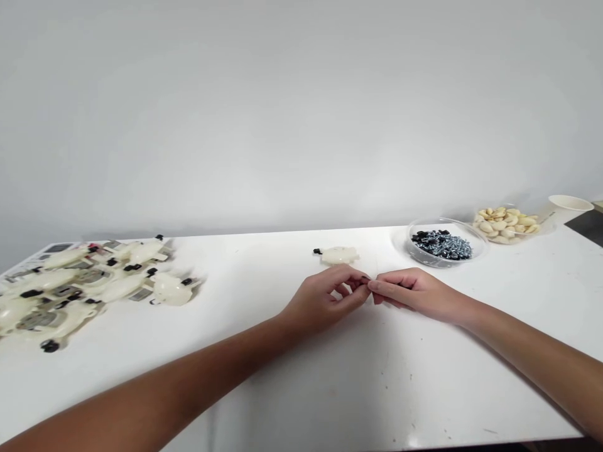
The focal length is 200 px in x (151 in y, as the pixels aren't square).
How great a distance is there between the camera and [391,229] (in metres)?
0.430

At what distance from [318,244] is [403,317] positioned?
23.2 centimetres

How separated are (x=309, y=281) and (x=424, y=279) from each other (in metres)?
0.154

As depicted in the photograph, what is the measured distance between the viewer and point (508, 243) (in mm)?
332

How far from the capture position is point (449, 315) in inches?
8.31

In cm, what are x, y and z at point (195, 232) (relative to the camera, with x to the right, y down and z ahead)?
(-27.0, 2.1, 57.4)

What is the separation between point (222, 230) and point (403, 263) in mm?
449

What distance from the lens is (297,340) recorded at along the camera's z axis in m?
0.252

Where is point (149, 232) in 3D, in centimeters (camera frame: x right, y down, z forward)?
(-40.0, 2.1, 61.1)

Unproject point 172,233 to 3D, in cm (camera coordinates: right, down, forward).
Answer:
(-33.4, 2.7, 59.1)

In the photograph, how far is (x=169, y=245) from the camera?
1.640 feet

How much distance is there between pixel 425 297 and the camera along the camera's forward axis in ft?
0.723

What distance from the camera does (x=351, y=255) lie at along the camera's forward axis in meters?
0.337

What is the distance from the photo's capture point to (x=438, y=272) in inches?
12.43

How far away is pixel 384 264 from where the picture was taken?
0.357 m
